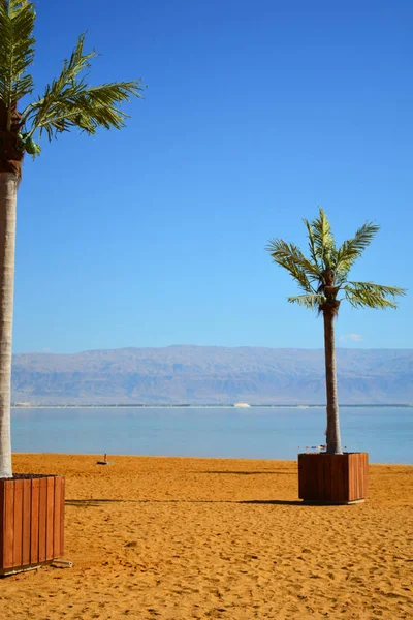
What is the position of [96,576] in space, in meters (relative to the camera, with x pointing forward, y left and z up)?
(8.16, 1.15, -2.77)

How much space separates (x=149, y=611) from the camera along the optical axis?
6738 mm

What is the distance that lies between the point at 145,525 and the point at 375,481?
35.2 ft

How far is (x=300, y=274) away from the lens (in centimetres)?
1648

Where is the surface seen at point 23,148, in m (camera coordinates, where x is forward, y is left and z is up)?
(9.06, 2.13, 1.87)

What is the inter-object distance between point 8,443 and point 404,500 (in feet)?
32.4

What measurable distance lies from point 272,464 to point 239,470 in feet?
12.1

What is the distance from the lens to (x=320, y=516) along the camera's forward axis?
1295 centimetres

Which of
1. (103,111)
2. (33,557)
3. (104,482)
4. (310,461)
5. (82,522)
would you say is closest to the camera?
(33,557)

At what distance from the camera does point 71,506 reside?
1388cm

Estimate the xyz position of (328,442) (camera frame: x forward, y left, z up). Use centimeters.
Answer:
(1578, -247, -268)

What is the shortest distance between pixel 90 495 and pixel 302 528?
604 cm

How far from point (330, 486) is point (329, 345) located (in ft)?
9.66

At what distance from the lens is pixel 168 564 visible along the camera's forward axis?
870 centimetres

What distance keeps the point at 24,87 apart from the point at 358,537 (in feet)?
23.4

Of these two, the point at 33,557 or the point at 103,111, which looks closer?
the point at 33,557

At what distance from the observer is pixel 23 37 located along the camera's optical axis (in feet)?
28.9

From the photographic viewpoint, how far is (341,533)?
35.6ft

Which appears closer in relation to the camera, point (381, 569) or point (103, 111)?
point (381, 569)

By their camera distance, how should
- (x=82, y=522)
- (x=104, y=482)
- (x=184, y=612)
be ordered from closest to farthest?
(x=184, y=612) → (x=82, y=522) → (x=104, y=482)

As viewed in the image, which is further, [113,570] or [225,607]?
[113,570]

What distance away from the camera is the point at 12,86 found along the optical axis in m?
9.08

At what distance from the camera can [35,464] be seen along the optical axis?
2434 centimetres
